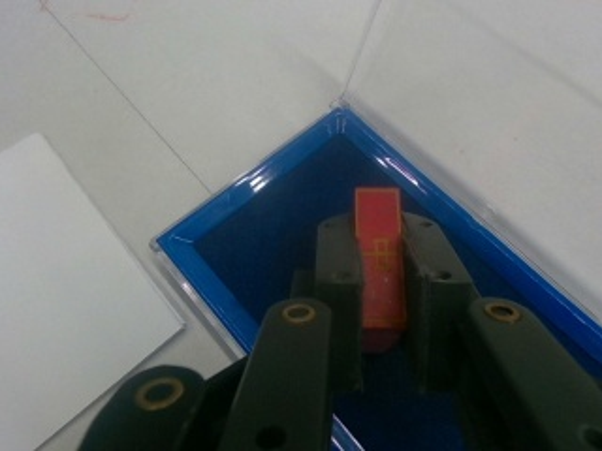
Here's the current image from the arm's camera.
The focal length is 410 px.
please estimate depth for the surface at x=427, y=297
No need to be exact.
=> 7 cm
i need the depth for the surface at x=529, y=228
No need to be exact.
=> 15 cm
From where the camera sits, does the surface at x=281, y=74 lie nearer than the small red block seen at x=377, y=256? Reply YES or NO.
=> NO
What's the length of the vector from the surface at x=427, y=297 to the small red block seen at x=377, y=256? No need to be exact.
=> 2 cm
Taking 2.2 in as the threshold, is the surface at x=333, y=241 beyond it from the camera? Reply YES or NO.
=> YES
